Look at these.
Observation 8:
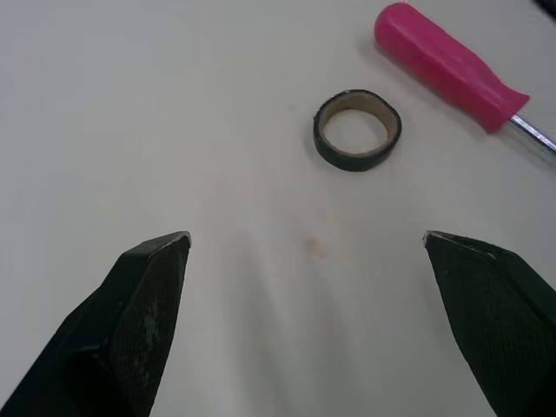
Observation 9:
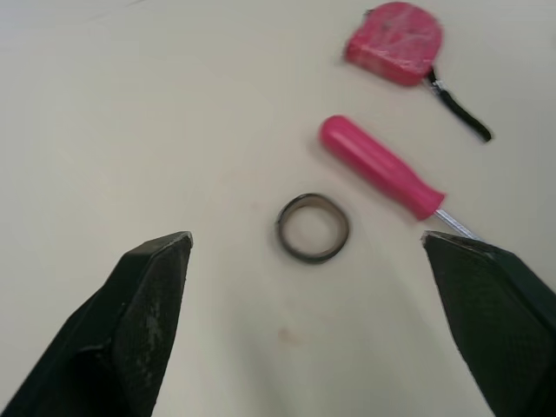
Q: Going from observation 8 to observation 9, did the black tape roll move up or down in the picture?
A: down
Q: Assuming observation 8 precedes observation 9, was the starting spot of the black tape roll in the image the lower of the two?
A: no
